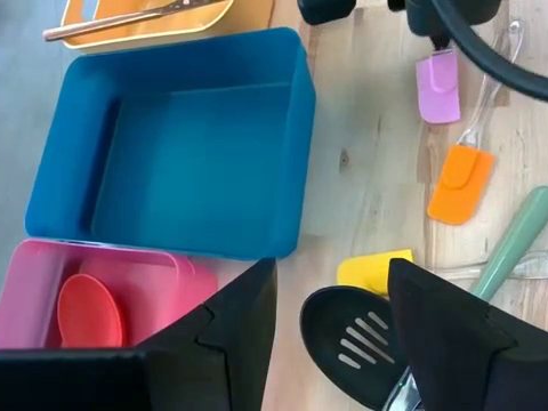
[request] What move in the plane at right angles to the fingers makes the tool tip face the long utensil at pixel (127, 17) head-on? Measure in centimetres.
[reply] 18.3 left, 11.0 up
[request] how far do the fingers have to go forward to get to the long utensil at pixel (127, 17)
Measure in centimetres. Leave out the unit.
[reply] 30.9
